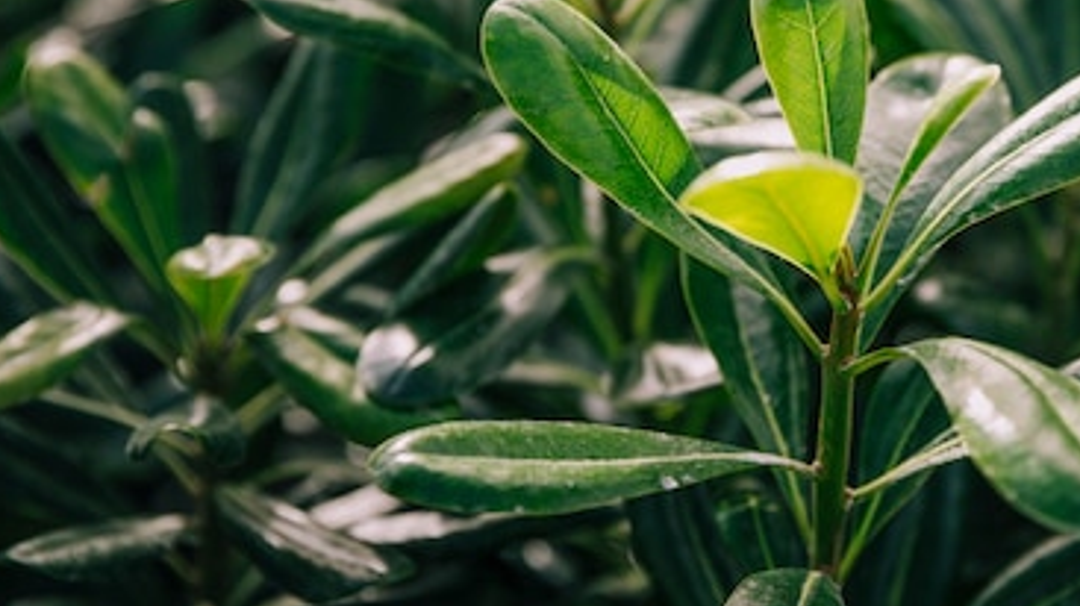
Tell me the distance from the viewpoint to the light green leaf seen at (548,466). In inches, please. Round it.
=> It's roughly 18in from the lens.
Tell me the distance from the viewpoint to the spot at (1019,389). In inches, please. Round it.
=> It's roughly 17in from the lens.
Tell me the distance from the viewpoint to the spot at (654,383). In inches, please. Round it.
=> It's roughly 20in from the lens.
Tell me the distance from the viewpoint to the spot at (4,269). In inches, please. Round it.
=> It's roughly 22in from the lens.
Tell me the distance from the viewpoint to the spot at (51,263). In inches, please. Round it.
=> It's roughly 22in from the lens.
